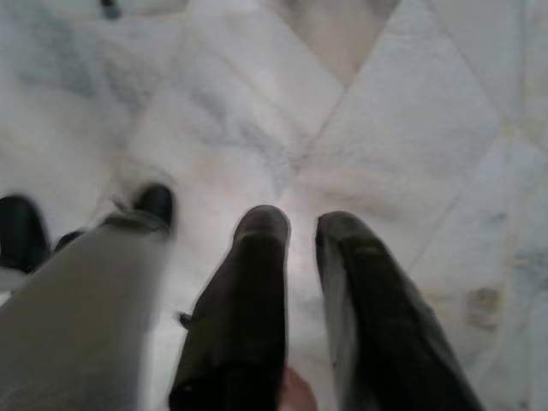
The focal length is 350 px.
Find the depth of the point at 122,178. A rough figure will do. approx. 58 cm
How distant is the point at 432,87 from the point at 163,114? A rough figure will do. approx. 49 cm
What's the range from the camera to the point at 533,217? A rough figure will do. approx. 74 cm
